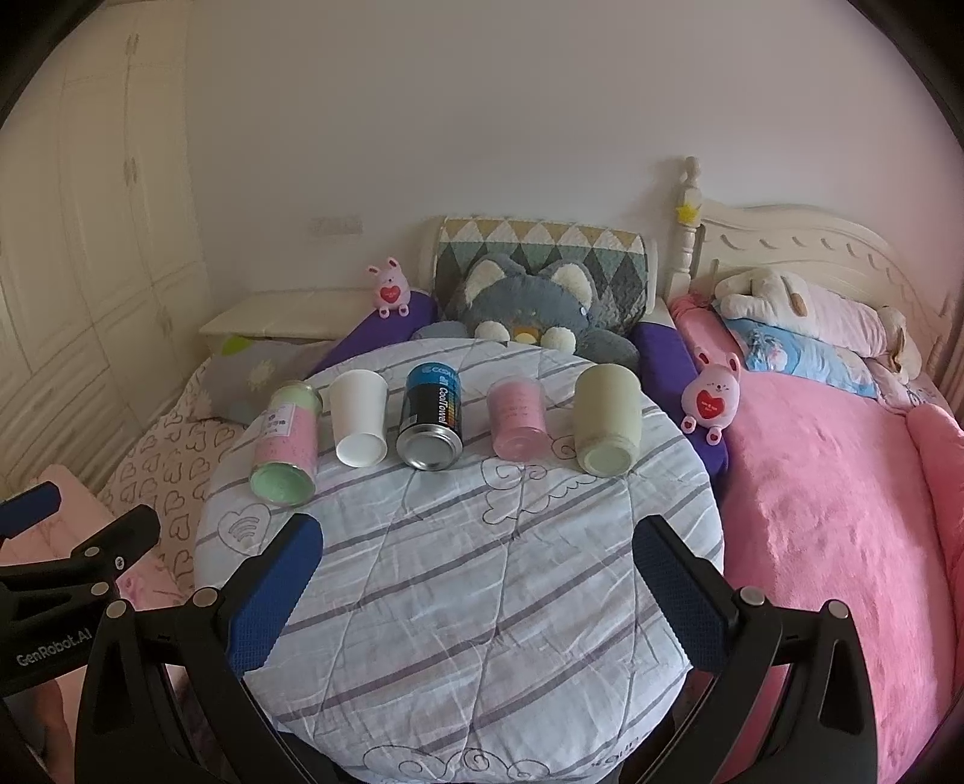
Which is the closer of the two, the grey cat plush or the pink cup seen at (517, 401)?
The pink cup
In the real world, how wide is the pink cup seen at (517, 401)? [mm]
53 millimetres
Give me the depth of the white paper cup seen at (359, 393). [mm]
364 millimetres
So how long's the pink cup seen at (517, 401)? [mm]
86 millimetres
